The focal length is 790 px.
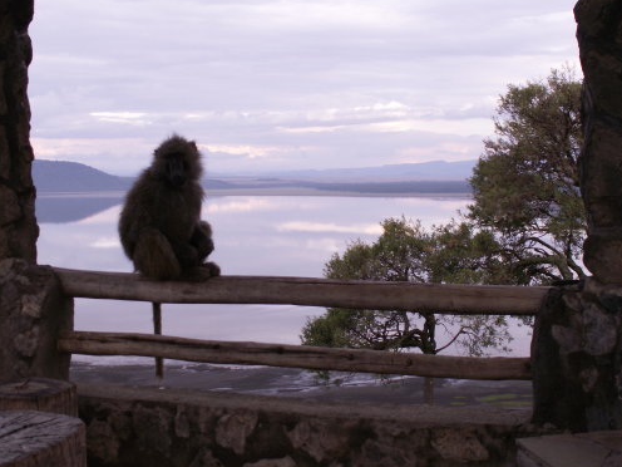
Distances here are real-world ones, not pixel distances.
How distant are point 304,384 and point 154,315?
7720 millimetres

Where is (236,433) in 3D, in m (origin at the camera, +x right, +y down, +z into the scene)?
(-0.38, 1.01, 4.00)

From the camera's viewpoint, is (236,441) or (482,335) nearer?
(236,441)

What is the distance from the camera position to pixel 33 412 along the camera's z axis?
280cm

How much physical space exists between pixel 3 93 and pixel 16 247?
88cm

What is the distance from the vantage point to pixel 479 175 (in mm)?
12222

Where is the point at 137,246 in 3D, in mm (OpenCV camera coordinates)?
(-1030, 78, 4682)

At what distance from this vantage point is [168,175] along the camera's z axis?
5105 mm

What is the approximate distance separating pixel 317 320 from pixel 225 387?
225 centimetres

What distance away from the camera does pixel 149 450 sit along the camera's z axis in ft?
13.7

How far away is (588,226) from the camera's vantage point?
357cm

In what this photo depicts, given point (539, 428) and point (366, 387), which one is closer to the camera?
point (539, 428)

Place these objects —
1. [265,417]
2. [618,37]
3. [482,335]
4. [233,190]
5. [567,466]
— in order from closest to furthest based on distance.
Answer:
[567,466]
[618,37]
[265,417]
[482,335]
[233,190]

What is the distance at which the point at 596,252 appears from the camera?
3462 mm

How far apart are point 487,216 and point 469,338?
176 cm

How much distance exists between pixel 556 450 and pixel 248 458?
1593 millimetres

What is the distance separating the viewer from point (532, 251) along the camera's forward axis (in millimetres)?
11370

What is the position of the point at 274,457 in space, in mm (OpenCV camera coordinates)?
(-184, 1112, 3939)

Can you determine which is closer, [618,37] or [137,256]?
[618,37]

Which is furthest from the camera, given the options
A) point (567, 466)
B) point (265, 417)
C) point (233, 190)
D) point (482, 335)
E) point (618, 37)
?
point (233, 190)

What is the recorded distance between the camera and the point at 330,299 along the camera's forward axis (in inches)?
159

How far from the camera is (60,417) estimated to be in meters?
2.74

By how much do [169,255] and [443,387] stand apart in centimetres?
764
